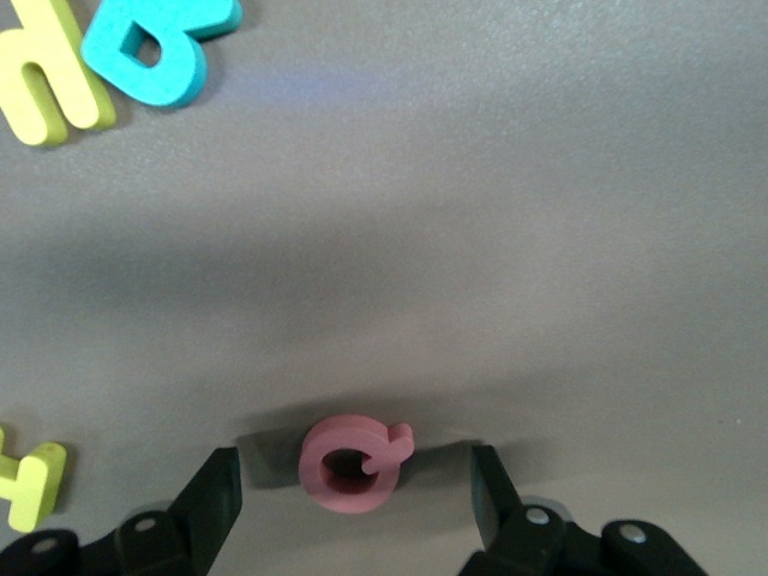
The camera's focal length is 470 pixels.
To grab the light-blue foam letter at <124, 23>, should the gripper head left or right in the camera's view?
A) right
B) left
B) left

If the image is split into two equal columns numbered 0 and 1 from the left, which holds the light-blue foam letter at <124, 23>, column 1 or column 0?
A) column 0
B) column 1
A) column 0

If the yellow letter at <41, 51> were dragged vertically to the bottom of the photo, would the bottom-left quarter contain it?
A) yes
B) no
A) yes

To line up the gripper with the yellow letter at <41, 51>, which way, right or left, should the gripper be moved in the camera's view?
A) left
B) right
A) left

